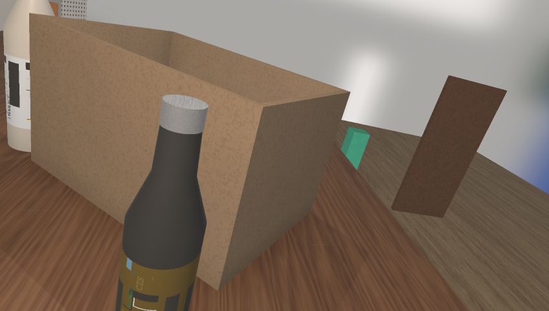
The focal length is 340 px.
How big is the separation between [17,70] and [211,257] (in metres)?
0.410

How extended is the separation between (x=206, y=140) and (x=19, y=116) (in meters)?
0.378

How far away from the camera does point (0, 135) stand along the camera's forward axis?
586mm

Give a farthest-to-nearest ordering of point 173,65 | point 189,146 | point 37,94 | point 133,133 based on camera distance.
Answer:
point 173,65 > point 37,94 > point 133,133 > point 189,146

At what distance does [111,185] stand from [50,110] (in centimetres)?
14.9

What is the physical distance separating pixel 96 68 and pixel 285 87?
282 mm

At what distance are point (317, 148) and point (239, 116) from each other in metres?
0.199

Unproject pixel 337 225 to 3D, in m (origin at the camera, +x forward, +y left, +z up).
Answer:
(0.592, -0.109, -0.120)

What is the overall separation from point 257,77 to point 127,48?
231mm

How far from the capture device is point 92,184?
470 millimetres

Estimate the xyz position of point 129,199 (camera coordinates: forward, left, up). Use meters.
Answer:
(0.437, 0.185, -0.056)

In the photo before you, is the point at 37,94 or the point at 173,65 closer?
the point at 37,94

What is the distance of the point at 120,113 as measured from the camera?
0.410 m

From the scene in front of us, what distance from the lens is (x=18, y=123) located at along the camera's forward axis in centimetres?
54.0

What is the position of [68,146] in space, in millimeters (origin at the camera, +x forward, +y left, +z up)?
(479, 286, 13)

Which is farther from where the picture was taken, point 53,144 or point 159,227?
point 53,144

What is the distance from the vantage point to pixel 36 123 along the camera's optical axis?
1.669 ft

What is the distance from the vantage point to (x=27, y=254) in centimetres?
37.2

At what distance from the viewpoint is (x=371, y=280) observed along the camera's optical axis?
1.568 ft

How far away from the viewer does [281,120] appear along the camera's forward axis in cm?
35.5

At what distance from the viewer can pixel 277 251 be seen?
48.5cm

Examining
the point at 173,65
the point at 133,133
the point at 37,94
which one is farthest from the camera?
the point at 173,65

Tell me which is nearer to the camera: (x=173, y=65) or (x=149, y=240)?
(x=149, y=240)
